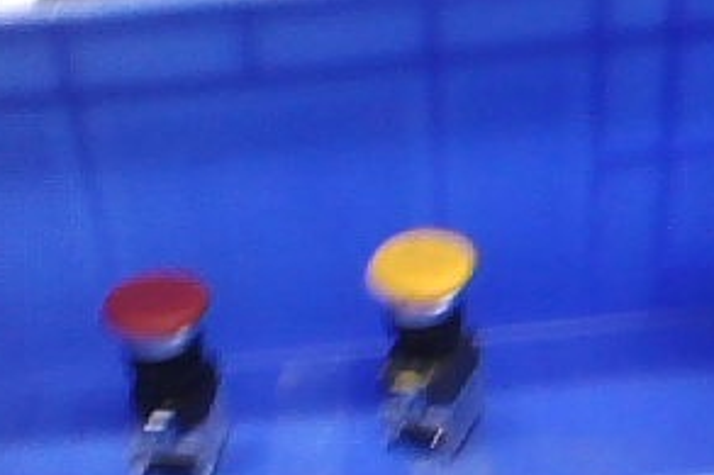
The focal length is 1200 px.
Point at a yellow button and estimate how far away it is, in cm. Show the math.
Pixel: (420, 266)
Opposite edges: (369, 266), (476, 266)
Apparent size = 476 − 369 = 107 px
True size ≈ 3.9 cm
Distance = focal length × true size / apparent size = 1200 × 3.9 / 107 = 43.7 cm
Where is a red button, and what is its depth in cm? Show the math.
Pixel: (159, 303)
Opposite edges: (106, 305), (208, 305)
Apparent size = 208 − 106 = 102 px
True size ≈ 3.7 cm
Distance = focal length × true size / apparent size = 1200 × 3.7 / 102 = 43.5 cm
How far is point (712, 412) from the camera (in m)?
0.47
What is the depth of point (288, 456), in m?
0.47
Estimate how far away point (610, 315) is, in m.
0.52
